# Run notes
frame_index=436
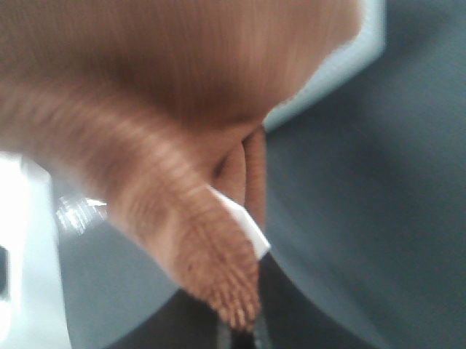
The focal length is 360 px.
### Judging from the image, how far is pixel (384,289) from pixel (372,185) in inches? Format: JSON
{"estimate_in": 3.6}

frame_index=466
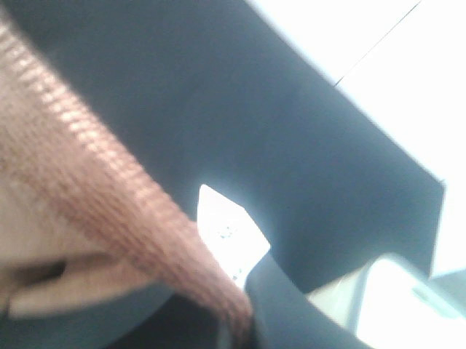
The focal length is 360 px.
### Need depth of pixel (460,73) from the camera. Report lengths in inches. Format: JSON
{"estimate_in": 35.3}

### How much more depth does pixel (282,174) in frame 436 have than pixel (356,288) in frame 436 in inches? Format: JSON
{"estimate_in": 2.8}

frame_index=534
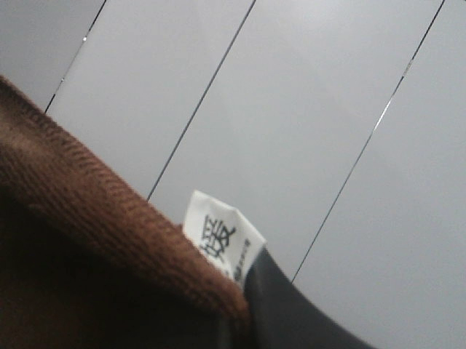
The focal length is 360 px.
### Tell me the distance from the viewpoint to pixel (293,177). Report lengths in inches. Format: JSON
{"estimate_in": 31.3}

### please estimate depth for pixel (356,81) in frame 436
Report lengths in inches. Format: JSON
{"estimate_in": 15.9}

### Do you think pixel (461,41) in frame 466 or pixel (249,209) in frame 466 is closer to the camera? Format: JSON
{"estimate": "pixel (249,209) in frame 466"}

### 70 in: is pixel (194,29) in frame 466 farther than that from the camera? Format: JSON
{"estimate": false}

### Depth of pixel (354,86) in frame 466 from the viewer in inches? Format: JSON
{"estimate_in": 38.0}

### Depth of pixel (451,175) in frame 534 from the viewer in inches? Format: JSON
{"estimate_in": 30.2}

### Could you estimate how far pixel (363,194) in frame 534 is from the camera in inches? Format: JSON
{"estimate_in": 30.6}

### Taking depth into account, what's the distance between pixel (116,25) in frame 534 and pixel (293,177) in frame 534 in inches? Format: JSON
{"estimate_in": 19.0}

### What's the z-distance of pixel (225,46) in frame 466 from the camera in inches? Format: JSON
{"estimate_in": 31.9}

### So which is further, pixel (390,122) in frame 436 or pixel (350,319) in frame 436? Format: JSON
{"estimate": "pixel (390,122) in frame 436"}

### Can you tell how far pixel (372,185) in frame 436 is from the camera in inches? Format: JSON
{"estimate_in": 13.4}

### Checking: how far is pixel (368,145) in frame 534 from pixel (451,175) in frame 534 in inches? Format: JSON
{"estimate_in": 7.1}

